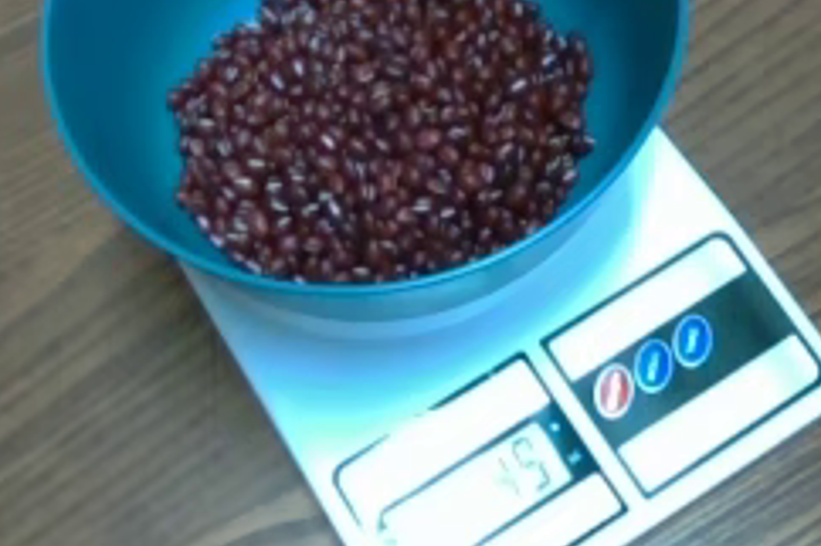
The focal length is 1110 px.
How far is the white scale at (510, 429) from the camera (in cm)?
33.9
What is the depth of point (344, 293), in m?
0.26
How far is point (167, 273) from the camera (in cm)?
37.2
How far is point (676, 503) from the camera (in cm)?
31.8
